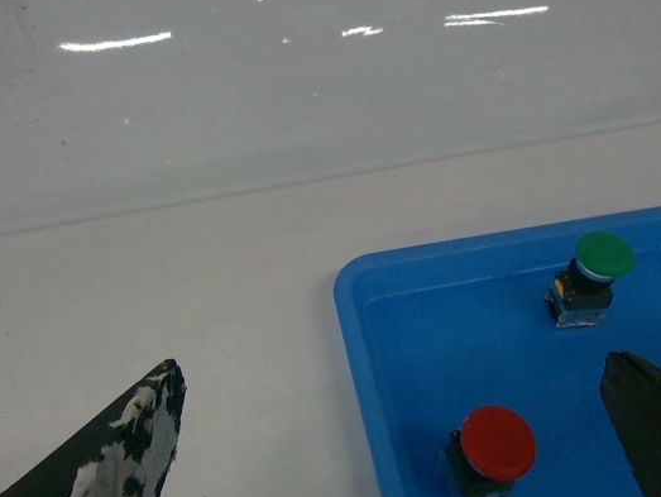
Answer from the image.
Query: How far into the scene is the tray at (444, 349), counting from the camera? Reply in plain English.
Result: Looking through the camera, the tray at (444, 349) is about 37.8 centimetres away.
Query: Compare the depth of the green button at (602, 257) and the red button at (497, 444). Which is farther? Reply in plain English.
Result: Of the green button at (602, 257) and the red button at (497, 444), the more remote from the camera is the green button.
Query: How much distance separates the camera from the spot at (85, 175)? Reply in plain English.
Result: The spot at (85, 175) appears at a camera distance of 49.0 centimetres.
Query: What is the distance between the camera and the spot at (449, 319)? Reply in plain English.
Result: From the viewpoint of this photo, the spot at (449, 319) is 39.6 centimetres away.
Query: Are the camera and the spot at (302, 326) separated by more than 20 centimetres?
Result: yes
